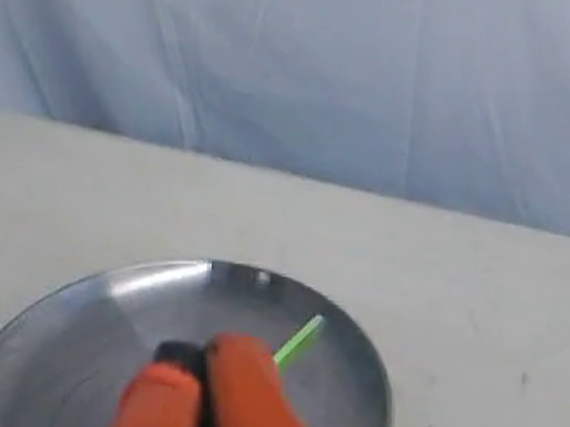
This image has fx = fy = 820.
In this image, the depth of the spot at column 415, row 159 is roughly 0.827 m.
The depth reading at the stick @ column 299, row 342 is 0.550 m.
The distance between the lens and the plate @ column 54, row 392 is 0.509 m.
